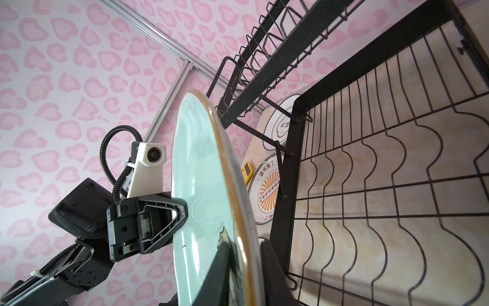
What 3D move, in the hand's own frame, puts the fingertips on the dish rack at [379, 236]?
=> right: 17.8 cm; down: 10.0 cm; forward: 8.8 cm
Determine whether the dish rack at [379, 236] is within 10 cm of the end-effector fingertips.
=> no
